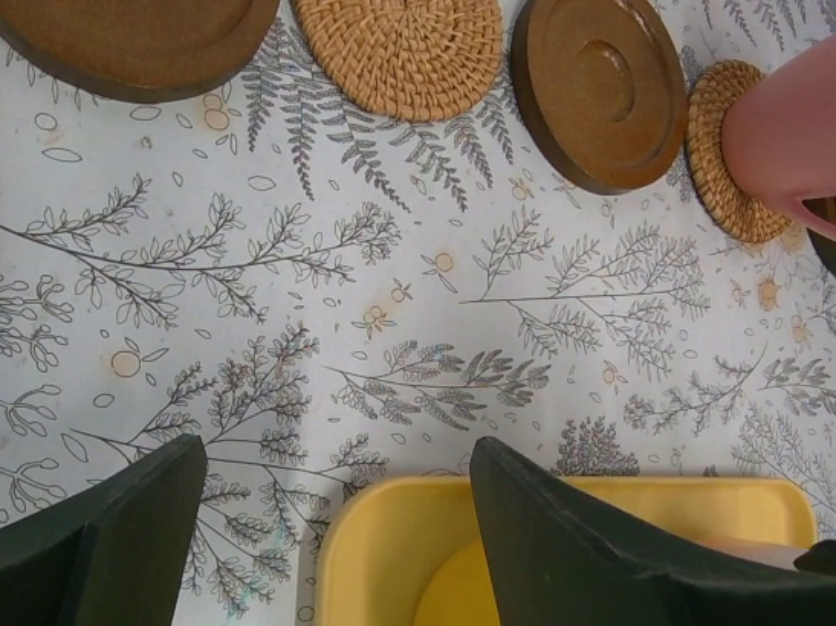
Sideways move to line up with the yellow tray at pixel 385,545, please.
18 millimeters to the right
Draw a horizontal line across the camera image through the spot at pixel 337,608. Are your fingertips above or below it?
Above
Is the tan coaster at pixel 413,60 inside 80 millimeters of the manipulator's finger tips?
No
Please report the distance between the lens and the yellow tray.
229 millimeters
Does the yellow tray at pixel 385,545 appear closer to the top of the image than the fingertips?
No
